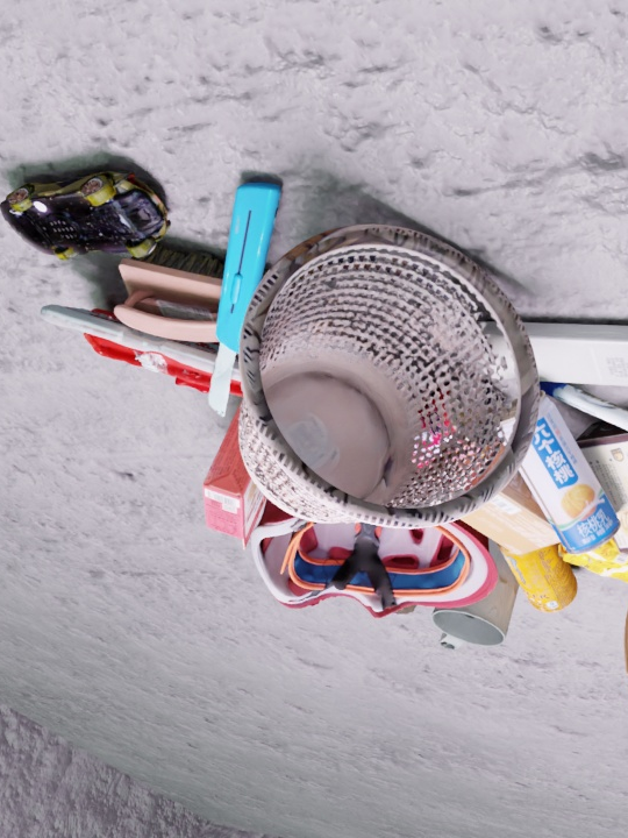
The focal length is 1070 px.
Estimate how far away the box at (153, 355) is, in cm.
97.2
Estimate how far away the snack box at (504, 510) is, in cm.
96.6
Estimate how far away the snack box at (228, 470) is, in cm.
110.2
